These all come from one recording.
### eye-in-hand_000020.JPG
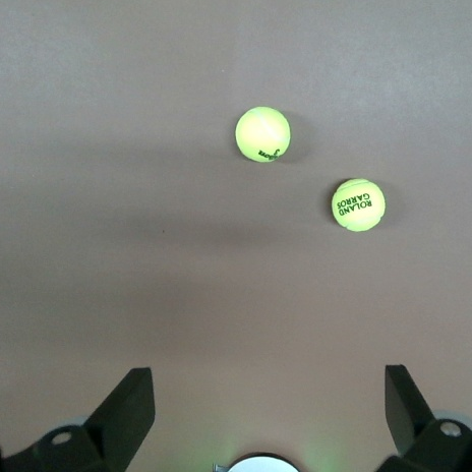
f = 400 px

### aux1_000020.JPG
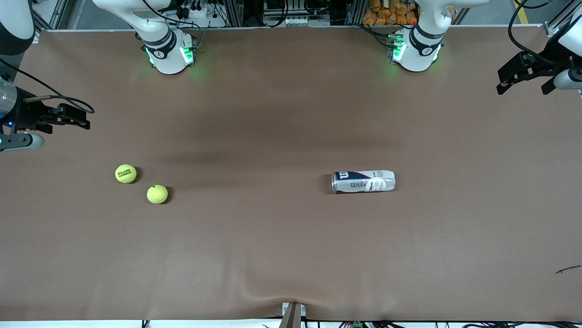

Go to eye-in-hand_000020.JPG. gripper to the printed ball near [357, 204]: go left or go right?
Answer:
right
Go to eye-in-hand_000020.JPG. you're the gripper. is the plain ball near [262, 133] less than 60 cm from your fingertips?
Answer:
yep
